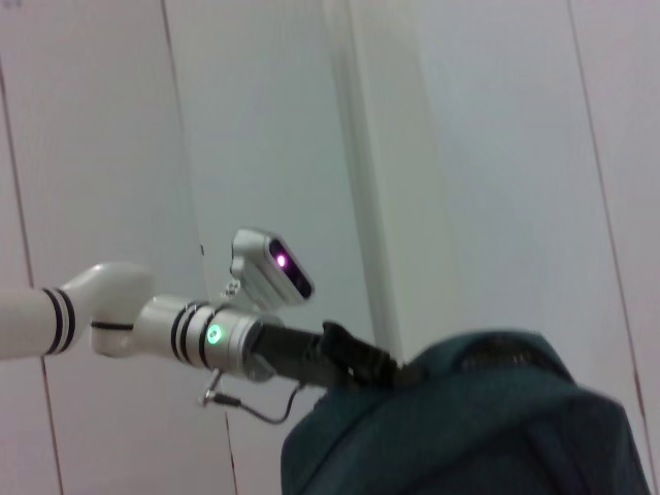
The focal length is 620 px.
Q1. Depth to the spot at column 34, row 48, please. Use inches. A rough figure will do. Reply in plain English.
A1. Seen from the camera, the spot at column 34, row 48 lies at a depth of 52 in.

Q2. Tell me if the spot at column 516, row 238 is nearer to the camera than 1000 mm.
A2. Yes

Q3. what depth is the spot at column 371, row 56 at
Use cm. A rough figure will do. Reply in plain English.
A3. From the viewpoint of this photo, the spot at column 371, row 56 is 111 cm away.

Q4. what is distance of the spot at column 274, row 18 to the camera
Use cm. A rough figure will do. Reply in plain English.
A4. The spot at column 274, row 18 is at a depth of 121 cm.

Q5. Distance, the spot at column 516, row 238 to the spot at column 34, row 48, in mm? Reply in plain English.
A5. The 3D distance between the spot at column 516, row 238 and the spot at column 34, row 48 comes to 1099 mm.

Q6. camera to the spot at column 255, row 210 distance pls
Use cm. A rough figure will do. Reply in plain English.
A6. From the lens, the spot at column 255, row 210 is about 124 cm away.

